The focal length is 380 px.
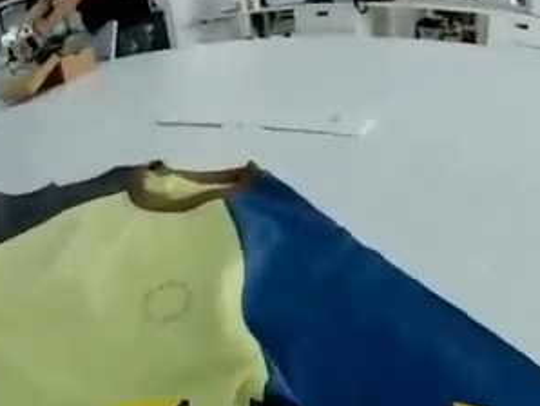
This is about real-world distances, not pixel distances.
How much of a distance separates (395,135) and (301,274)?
0.224 m

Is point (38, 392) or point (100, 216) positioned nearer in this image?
point (38, 392)

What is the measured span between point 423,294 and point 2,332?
0.274 m

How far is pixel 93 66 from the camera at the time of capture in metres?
1.237

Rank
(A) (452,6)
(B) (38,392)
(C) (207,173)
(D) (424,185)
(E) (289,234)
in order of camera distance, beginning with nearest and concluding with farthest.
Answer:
(B) (38,392) < (E) (289,234) < (D) (424,185) < (C) (207,173) < (A) (452,6)

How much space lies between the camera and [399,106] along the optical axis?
17.42 inches

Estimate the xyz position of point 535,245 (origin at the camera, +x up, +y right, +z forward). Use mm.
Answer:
(-27, 177, 212)

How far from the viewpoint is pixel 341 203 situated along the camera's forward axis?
0.288 meters

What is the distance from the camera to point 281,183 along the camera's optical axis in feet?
0.971

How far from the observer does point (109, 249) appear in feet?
0.837

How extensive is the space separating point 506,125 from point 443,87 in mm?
149

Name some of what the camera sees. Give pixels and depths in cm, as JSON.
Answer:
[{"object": "blue sleeve", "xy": [439, 374], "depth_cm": 14.9}]

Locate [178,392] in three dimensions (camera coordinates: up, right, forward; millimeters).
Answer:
(-83, -42, 153)

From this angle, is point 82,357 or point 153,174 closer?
point 82,357

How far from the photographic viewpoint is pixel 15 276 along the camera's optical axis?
25.5 cm

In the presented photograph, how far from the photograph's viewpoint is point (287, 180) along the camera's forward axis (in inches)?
12.99

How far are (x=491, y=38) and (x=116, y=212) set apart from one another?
6.966 feet

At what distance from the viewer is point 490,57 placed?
2.086 ft
